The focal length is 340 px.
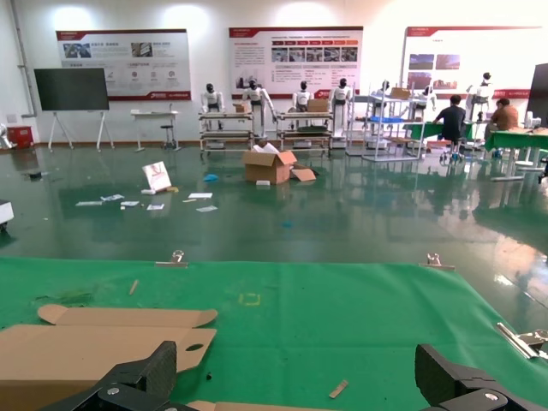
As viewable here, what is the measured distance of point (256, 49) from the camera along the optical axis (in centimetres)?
633.4

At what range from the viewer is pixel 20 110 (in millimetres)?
6168

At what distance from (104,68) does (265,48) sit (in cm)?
302.1

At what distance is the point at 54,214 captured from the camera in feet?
11.197

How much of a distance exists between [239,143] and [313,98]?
1.756 meters

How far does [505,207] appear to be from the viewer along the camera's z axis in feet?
12.770

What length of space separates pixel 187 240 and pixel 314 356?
2.510 meters

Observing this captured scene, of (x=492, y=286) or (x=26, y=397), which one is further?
(x=492, y=286)

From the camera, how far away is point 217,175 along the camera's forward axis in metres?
5.087

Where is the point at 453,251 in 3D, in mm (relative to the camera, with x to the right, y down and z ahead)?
(1481, 365, 2783)

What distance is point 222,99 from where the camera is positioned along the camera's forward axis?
6.540 meters

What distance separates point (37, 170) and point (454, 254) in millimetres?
5737

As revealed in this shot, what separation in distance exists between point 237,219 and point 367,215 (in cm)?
136.4

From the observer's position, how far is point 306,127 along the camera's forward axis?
271.53 inches

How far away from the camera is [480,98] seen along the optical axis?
591.3 cm

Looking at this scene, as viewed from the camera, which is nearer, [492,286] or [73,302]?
[73,302]

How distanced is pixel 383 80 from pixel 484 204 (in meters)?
3.501

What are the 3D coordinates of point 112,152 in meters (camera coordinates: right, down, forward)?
(-3.186, -1.069, 6.512)

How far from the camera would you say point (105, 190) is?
13.877ft

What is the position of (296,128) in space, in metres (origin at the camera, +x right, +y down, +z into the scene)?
(0.430, -1.645, 6.941)

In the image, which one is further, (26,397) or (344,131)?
(344,131)

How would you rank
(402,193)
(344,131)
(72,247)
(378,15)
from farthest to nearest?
(344,131)
(378,15)
(402,193)
(72,247)

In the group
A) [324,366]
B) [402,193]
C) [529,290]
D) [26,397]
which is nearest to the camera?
[26,397]
